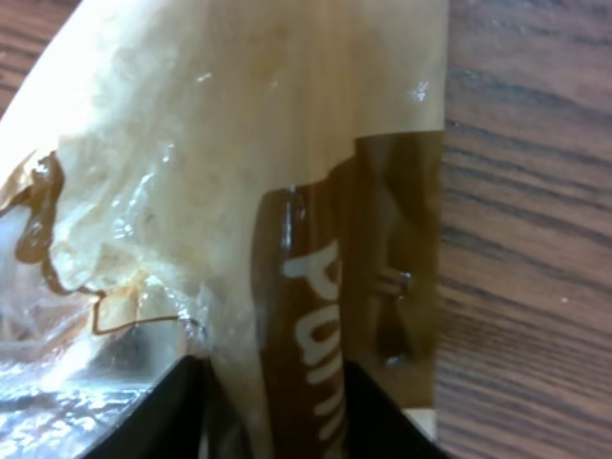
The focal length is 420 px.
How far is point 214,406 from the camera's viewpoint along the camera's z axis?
0.081m

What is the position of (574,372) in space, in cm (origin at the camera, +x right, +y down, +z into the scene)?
(6.1, 3.3, 9.9)

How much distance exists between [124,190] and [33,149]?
0.024 m

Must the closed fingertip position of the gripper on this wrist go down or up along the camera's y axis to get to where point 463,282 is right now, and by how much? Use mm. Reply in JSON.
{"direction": "up", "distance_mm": 23}

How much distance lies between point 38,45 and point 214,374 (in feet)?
0.277

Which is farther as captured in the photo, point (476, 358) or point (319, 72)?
point (476, 358)

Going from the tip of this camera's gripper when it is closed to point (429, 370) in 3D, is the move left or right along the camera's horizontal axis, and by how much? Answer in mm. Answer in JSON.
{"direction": "right", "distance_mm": 37}

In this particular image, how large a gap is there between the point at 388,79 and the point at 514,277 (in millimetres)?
51

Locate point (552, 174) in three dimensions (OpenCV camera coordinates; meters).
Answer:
(0.049, -0.011, 0.086)

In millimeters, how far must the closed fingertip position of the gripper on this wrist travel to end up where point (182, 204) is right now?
45

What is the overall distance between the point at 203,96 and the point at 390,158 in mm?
40

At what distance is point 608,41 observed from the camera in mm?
78

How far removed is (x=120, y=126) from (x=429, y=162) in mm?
65

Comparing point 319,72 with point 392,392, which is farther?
point 392,392

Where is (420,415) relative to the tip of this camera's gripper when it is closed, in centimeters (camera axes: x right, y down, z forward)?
(3.6, 1.3, 1.2)

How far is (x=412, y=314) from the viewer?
98 mm

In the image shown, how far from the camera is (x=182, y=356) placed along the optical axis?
0.290ft

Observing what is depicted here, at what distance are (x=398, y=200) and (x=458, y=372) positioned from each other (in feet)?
0.152

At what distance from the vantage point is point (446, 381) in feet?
0.342

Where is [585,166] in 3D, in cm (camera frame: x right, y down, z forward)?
(5.5, -1.2, 8.5)

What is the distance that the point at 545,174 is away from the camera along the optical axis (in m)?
0.086

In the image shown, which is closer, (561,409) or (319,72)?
(319,72)

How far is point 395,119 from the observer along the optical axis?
85mm

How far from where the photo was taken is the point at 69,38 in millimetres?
84

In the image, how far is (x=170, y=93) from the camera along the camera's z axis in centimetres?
8.2
